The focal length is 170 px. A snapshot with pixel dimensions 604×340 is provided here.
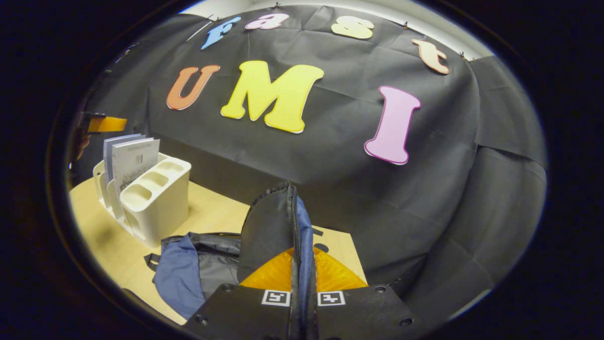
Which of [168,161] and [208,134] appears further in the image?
[208,134]

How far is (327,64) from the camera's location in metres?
0.51

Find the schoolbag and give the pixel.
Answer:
(275, 229)

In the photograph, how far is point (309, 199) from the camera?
58.6 cm

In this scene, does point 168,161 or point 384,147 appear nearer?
point 168,161

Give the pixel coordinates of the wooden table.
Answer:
(109, 244)

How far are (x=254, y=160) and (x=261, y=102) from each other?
0.25 m

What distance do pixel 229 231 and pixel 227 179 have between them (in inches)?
9.81

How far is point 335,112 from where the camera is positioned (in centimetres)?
52.1

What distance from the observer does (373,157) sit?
51.2cm

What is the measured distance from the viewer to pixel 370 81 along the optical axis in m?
0.49

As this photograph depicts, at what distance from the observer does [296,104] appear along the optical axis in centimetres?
54.1

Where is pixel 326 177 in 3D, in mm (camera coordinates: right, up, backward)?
(82, -28, -553)

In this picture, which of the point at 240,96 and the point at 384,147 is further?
the point at 240,96

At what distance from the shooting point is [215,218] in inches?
19.16

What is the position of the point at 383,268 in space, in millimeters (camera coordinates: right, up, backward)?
(380, -499, -558)

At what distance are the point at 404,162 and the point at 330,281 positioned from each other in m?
0.54

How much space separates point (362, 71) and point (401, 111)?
0.23 m

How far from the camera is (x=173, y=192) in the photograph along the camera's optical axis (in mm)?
318
